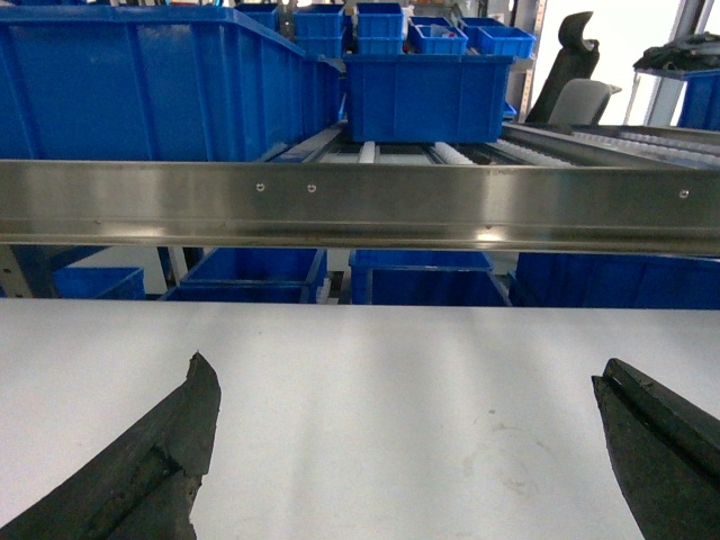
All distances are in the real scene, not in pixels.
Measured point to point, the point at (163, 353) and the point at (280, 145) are 376 millimeters apart.
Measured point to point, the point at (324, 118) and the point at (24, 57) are 604 millimeters apart.
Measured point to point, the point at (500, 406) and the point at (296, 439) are 197 millimeters apart.
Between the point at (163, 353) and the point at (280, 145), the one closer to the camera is the point at (163, 353).
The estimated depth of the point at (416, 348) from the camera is 524 millimeters.
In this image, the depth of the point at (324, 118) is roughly 1008 millimeters.
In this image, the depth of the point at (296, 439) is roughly 407 millimeters.
